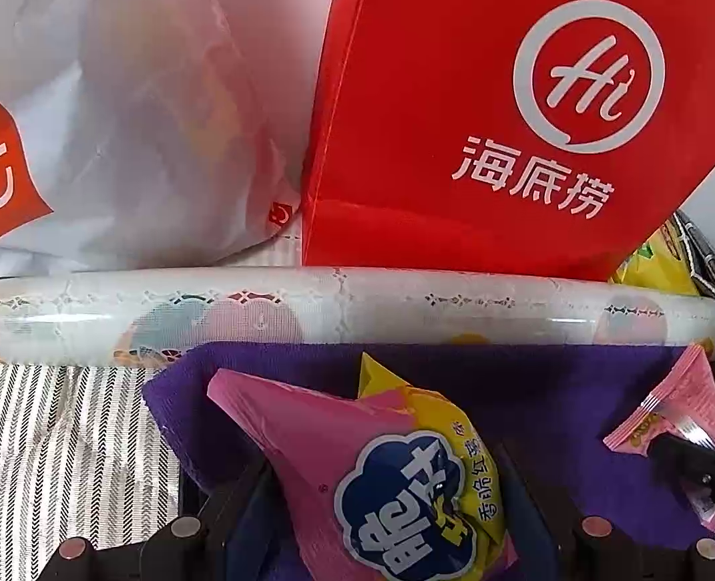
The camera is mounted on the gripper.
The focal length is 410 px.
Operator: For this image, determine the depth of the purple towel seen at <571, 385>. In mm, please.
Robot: 206 mm
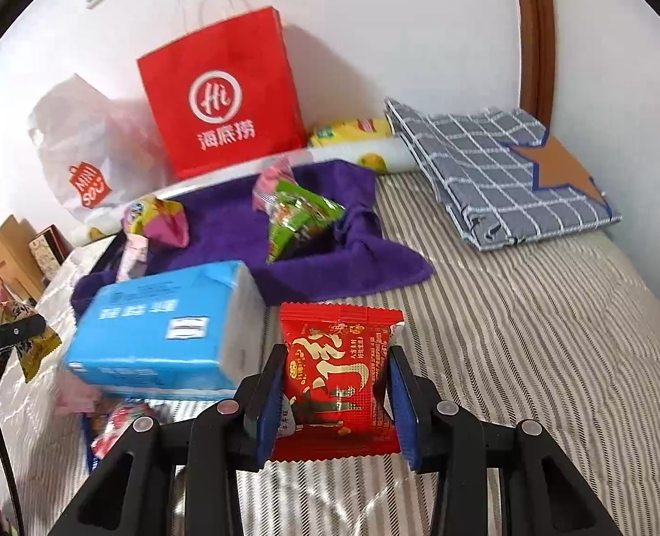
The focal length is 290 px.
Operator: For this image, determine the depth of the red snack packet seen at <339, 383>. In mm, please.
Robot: 97 mm
